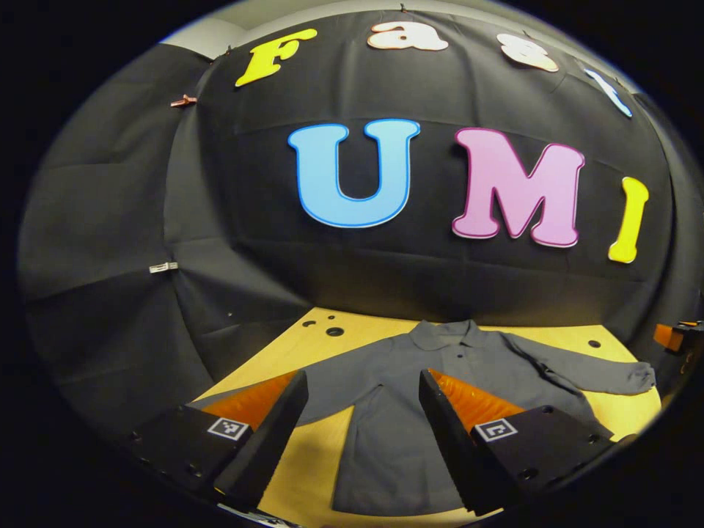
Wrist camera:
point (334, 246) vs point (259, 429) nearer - point (259, 429)
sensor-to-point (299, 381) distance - 133 mm
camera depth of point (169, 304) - 590 mm
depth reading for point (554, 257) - 439 mm
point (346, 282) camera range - 680 mm
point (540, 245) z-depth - 444 mm
